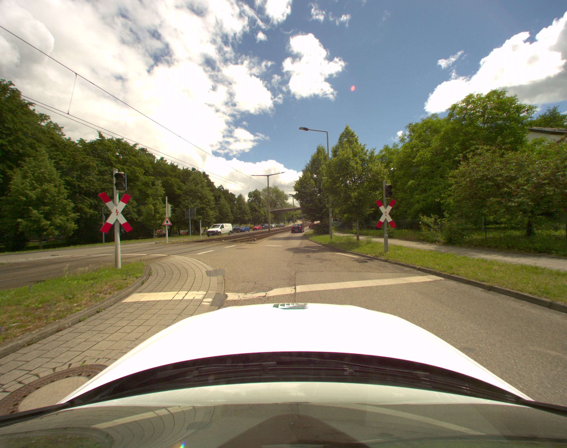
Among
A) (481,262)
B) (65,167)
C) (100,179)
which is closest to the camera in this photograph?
(481,262)

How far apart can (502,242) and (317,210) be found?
14.5 m

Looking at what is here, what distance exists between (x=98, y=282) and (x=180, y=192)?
1334 inches

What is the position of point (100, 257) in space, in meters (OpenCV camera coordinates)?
(-9.76, 1.79, 11.05)

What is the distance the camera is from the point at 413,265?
7.10m

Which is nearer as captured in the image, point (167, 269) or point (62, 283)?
point (62, 283)

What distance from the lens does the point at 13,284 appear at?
5.75 m

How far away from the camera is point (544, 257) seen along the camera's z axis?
656 cm

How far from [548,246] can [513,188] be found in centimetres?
226

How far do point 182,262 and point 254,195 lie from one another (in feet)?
193

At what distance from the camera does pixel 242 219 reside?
5484 cm

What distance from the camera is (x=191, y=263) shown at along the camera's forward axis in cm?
813

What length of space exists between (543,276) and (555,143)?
23.2 feet

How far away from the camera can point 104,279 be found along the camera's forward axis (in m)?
5.40

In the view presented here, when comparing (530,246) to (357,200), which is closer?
(530,246)

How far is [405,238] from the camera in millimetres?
13713

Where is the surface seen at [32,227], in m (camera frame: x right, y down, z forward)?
(-20.62, 0.36, 17.17)

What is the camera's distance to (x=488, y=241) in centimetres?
916

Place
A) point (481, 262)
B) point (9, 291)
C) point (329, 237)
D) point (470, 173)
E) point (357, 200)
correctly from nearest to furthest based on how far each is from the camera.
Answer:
point (9, 291)
point (481, 262)
point (470, 173)
point (357, 200)
point (329, 237)

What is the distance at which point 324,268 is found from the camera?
7.17m

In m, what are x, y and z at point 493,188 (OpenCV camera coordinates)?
(9.74, -1.59, 10.02)

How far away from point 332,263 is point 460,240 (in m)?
7.00
